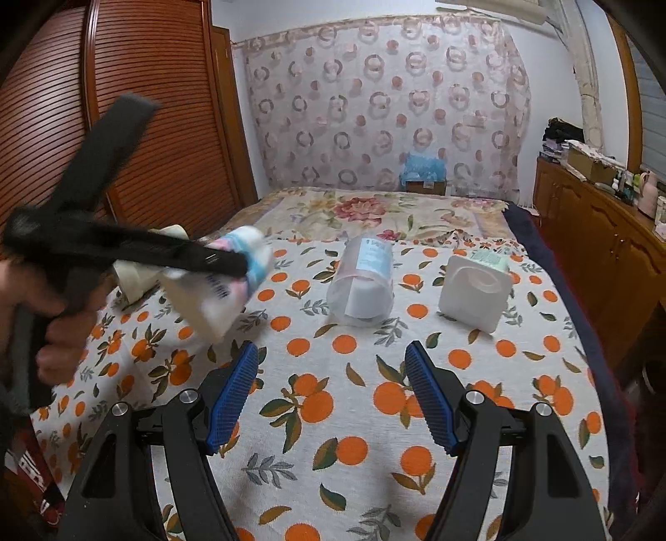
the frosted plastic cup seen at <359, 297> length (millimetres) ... 89
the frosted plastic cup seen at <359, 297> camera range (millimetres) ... 223
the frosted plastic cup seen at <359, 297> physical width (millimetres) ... 50
